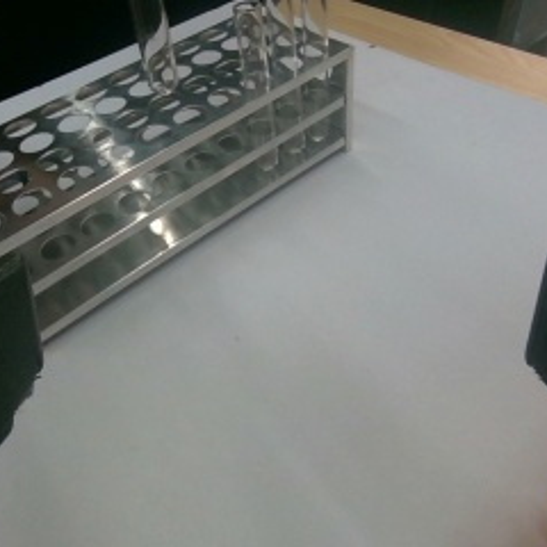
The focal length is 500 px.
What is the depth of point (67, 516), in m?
0.206
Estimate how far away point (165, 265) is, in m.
0.295
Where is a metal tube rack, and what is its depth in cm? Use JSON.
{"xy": [101, 181], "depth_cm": 23.8}
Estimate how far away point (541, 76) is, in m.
0.415
